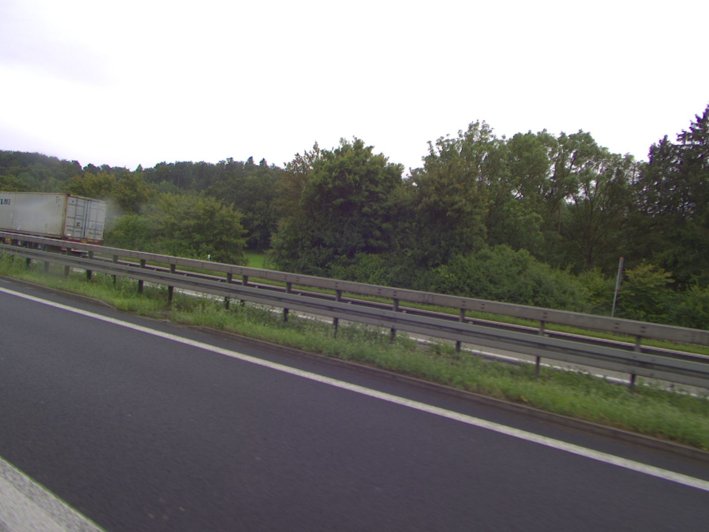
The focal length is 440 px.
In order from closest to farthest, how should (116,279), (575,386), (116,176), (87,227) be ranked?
(575,386) < (116,279) < (87,227) < (116,176)

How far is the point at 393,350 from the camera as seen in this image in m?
7.76

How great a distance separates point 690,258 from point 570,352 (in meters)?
42.7

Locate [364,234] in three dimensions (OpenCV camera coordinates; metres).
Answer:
(0.67, -2.02, 28.99)

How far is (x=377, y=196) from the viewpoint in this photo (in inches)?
1096

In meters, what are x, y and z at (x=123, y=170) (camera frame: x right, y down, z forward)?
(-24.19, -9.70, 46.72)

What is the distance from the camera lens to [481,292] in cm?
2317

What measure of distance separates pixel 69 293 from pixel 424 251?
60.1ft

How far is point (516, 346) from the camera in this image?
22.6ft

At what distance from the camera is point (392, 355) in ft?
23.5

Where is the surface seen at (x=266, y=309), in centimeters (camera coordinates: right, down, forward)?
(-192, 92, 964)

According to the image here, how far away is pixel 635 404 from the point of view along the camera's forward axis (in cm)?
575

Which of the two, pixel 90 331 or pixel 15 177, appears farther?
pixel 15 177

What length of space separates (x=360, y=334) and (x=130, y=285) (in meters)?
8.65

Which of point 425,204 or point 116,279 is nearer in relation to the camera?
point 116,279

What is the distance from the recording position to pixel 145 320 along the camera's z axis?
31.9ft

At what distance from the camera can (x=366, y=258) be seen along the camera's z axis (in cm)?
2783

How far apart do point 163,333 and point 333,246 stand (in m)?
21.5

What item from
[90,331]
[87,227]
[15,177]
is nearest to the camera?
[90,331]

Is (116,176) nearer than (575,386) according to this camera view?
No

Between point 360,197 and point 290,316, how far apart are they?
56.9 feet

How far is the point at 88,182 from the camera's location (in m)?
50.2

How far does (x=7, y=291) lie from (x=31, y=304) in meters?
2.50
